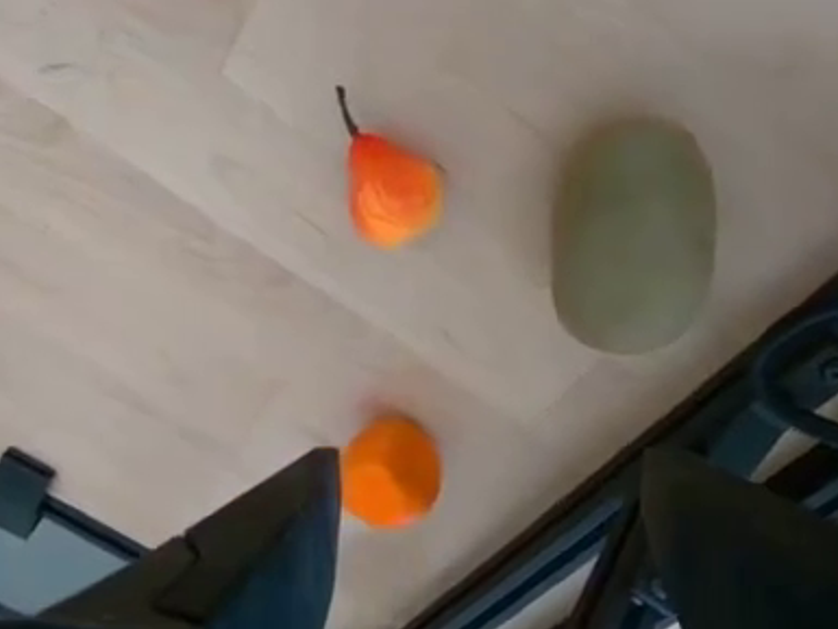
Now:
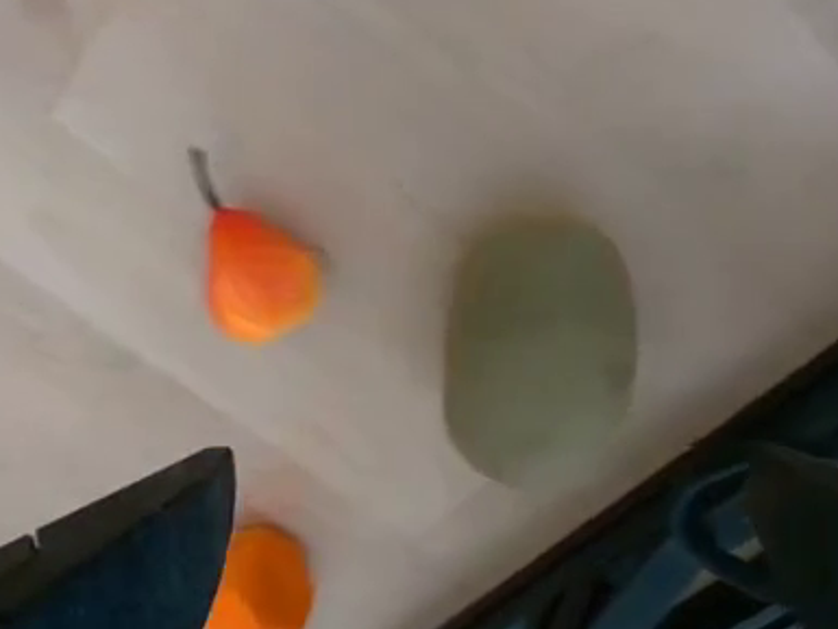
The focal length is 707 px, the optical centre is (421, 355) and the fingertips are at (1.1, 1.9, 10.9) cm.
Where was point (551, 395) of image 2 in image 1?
[645, 265]
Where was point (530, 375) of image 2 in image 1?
[626, 249]
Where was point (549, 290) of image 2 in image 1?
[640, 176]
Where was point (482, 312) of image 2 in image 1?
[583, 204]
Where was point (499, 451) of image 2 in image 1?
[602, 324]
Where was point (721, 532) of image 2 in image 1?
[801, 394]
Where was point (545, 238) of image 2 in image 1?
[635, 135]
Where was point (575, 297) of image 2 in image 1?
[663, 180]
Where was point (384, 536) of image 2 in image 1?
[501, 423]
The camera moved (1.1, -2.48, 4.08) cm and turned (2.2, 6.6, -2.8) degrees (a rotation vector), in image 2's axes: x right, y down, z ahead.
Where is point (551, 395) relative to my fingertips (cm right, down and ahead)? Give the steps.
Match in image 1: (645, 265)
Lens distortion: small
Without the rotation = (645, 265) rotated by (-2.2, -6.6, 2.8) degrees = (561, 303)
Shift in y = 303 − 395 = -92 px
Pixels from centre = 303 − 355 = -52 px
Depth = (focal length × move down − pixels from centre × move ahead) / shift = (707 × (-2.48) − (-52) × 4.08) / (-92) = (-1753.36 − (-212.16)) / (-92) = -1541.2 / (-92) = 16.8 cm
Right of the camera = (x − centre x) × depth / focal length = (551 − 421) × 16.8 / 707 = 3.1 cm
Down from the camera = (y − centre y) × depth / focal length = (395 − 355) × 16.8 / 707 = 1.0 cm
From the fingertips = (right, down, depth) − fingertips = (3.1, 1.0, 16.8) − (1.1, 1.9, 10.9) = (2.0, -0.9, 5.9) cm
Would closing now pinch that exact spot? no
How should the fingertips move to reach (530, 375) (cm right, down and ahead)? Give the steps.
Match in image 1: (626, 249)
Lens distortion: small
Without the rotation = (626, 249) rotated by (-2.2, -6.6, 2.8) degrees = (544, 287)
Shift in y = 287 − 375 = -88 px
Pixels from centre = 287 − 355 = -68 px
Depth = (focal length × move down − pixels from centre × move ahead) / shift = (707 × (-2.48) − (-68) × 4.08) / (-88) = (-1753.36 − (-277.44)) / (-88) = -1475.92 / (-88) = 16.8 cm
Right of the camera = (x − centre x) × depth / focal length = (530 − 421) × 16.8 / 707 = 2.6 cm
Down from the camera = (y − centre y) × depth / focal length = (375 − 355) × 16.8 / 707 = 0.5 cm
From the fingertips = (right, down, depth) − fingertips = (2.6, 0.5, 16.8) − (1.1, 1.9, 10.9) = (1.5, -1.4, 5.9) cm
Would closing now pinch that exact spot? no
